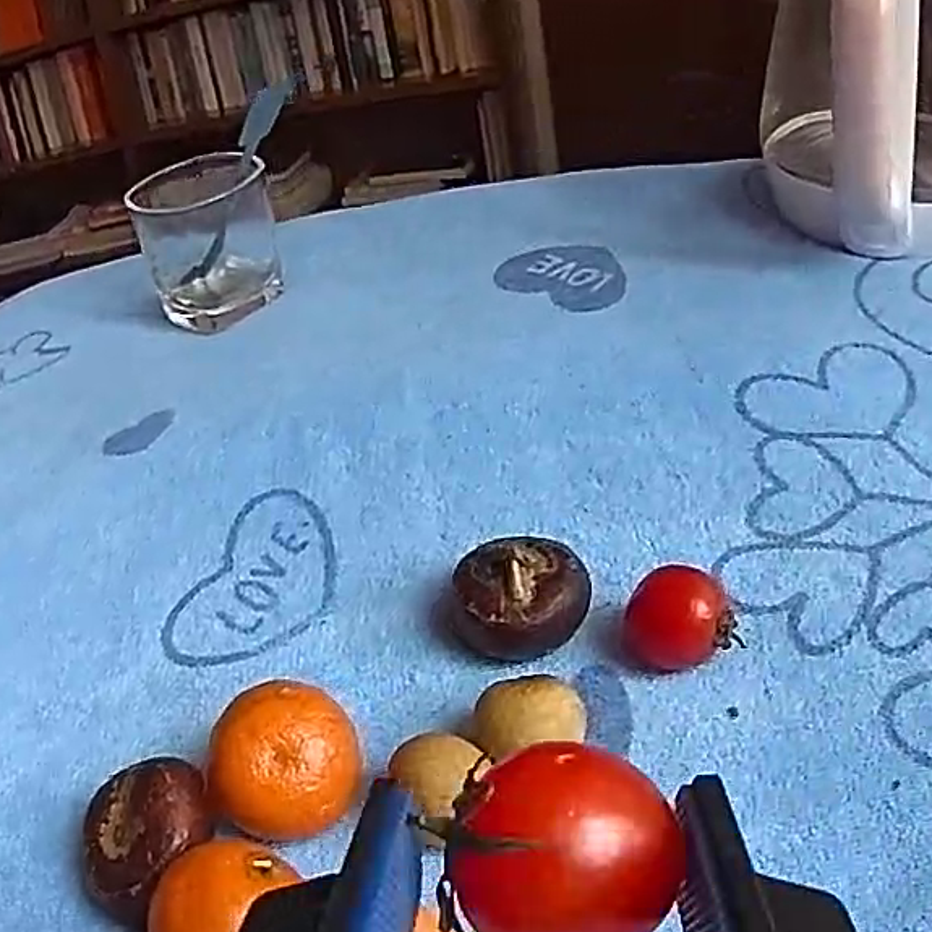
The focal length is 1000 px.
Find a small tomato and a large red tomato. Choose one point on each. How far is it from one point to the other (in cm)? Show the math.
Small tomato: pixel (675, 619), depth ≈ 26.6 cm
Large red tomato: pixel (564, 853), depth ≈ 10.7 cm
Offset in the image plane ≈ 3.6 cm
Depth offset = 26.6 − 10.7 = 15.9 cm
Total distance = √(offset in the image plane² + depth offset²) = √(3.6² + 15.9²) = 16.3 cm
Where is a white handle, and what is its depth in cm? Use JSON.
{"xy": [898, 72], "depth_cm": 40.4}
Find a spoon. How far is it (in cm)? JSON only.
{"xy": [263, 120], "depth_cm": 42.5}
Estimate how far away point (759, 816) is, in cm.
23.5
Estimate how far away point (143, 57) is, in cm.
178.0
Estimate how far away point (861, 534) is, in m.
0.308
